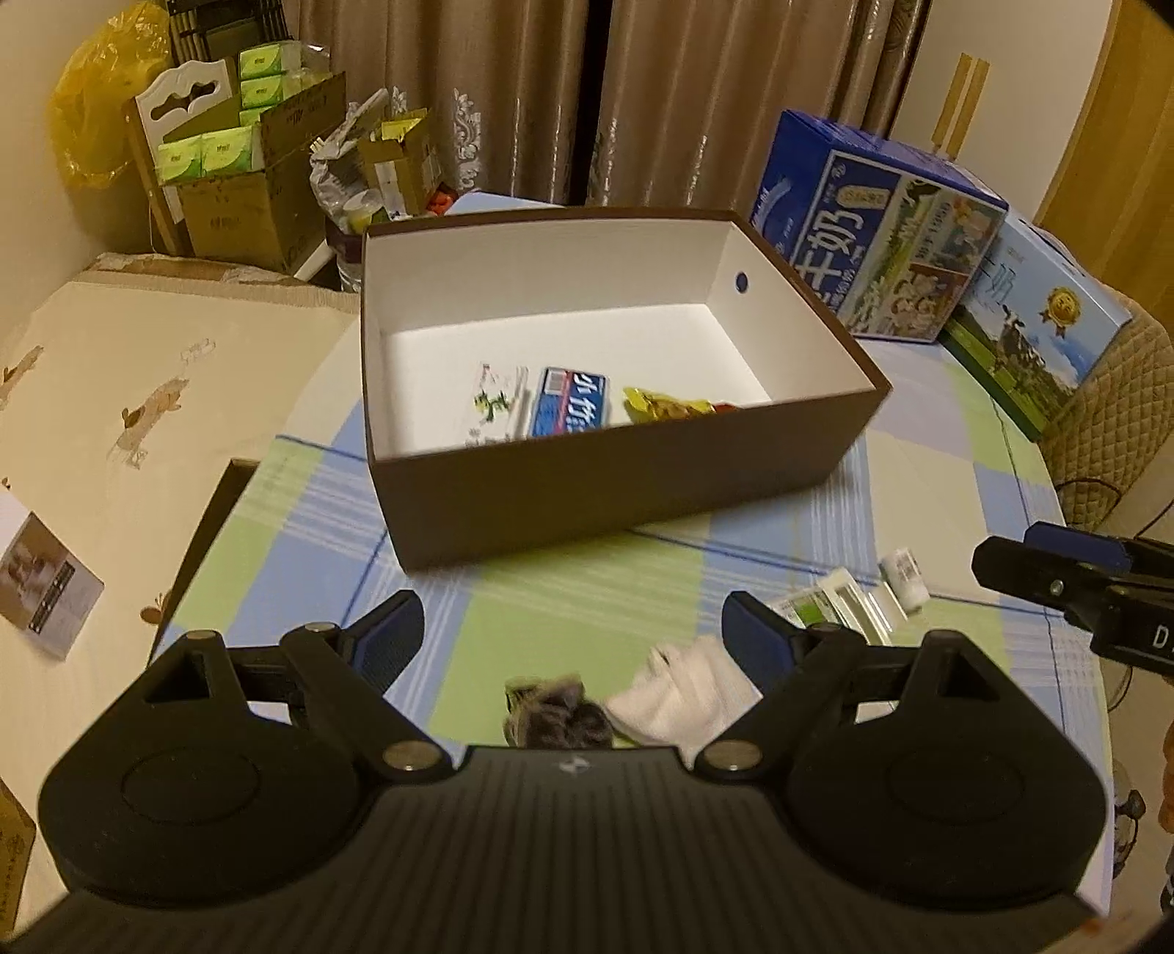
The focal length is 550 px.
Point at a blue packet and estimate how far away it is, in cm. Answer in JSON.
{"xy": [571, 412], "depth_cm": 40.2}
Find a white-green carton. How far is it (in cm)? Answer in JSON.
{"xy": [496, 401], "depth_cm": 40.5}
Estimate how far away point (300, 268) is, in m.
1.08
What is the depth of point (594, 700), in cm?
30.9
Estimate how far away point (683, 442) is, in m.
0.31
